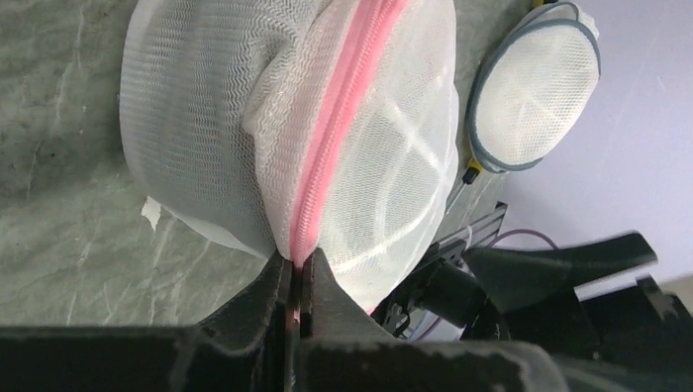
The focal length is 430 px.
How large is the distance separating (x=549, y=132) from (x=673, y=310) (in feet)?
0.916

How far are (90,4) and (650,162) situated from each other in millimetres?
704

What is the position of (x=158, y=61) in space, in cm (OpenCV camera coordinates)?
(-6.5, -4.6, 14.3)

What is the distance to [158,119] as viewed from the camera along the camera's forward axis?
145 millimetres

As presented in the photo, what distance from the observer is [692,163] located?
596mm

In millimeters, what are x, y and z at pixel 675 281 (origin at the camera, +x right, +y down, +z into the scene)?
(207, 54, 279)

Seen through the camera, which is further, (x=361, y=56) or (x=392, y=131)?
(x=392, y=131)

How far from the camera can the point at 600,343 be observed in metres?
0.263

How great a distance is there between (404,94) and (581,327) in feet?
0.714

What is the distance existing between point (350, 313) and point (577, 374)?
181 mm

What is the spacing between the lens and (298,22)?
0.395 feet

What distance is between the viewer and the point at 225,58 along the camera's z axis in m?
0.125

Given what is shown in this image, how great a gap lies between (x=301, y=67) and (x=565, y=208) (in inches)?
26.91

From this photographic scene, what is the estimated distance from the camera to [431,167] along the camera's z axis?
0.168 metres

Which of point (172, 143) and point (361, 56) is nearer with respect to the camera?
point (361, 56)

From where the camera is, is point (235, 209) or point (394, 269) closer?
point (235, 209)

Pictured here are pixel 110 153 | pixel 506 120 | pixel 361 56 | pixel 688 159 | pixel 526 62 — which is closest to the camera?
pixel 361 56

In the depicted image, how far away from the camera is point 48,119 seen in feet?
0.477

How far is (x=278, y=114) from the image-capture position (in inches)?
4.68

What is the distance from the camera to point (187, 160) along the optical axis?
0.459 ft

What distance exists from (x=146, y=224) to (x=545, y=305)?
25.2 cm

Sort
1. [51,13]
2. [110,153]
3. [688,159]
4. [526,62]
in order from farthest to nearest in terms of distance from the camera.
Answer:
[688,159] → [526,62] → [110,153] → [51,13]

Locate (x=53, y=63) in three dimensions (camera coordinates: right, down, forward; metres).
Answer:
(-0.101, -0.046, 0.141)
